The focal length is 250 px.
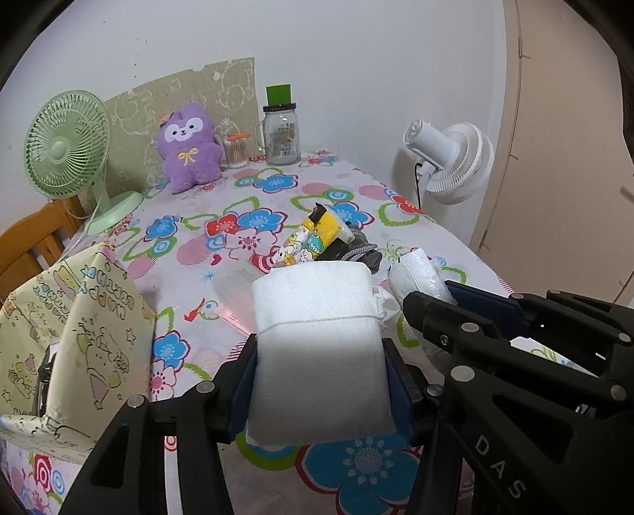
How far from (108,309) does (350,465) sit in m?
0.20

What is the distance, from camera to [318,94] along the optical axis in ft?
1.90

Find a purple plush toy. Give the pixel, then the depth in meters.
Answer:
(189, 147), 0.437 meters

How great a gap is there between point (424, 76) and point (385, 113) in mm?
227

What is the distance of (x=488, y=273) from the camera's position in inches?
9.51

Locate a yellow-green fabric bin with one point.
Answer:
(69, 324)

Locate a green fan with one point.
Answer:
(69, 152)

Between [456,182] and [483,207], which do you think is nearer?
[456,182]

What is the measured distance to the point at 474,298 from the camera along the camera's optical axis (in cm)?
10.7

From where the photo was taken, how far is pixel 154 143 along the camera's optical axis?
0.49 metres

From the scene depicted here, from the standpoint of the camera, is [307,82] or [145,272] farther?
[307,82]

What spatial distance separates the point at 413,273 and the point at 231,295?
17.4 centimetres

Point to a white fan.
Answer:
(449, 160)

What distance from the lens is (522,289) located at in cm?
89.7

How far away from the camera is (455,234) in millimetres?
1187

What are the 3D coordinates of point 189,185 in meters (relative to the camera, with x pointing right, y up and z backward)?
(-0.270, 0.159, -0.464)

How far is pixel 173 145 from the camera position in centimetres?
43.0

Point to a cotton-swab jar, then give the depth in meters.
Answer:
[236,150], 0.523 meters

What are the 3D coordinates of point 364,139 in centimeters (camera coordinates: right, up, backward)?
(14.9, 37.8, -71.3)

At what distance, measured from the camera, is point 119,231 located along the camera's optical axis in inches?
14.49

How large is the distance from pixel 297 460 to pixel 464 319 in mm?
130

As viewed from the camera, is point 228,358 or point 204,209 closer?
point 228,358

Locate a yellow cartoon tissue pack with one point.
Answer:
[313, 241]
